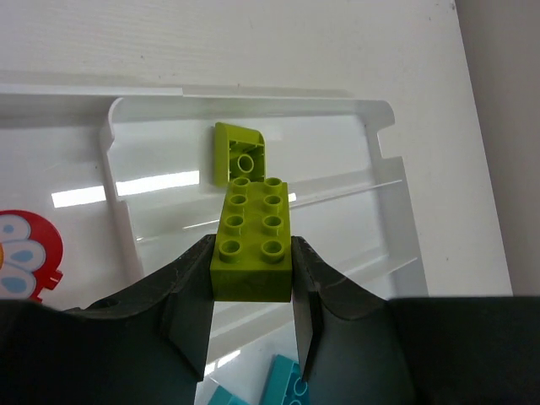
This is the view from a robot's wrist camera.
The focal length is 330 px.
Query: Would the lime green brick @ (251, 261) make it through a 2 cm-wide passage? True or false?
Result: False
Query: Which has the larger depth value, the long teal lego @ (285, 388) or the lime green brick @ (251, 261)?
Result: The long teal lego
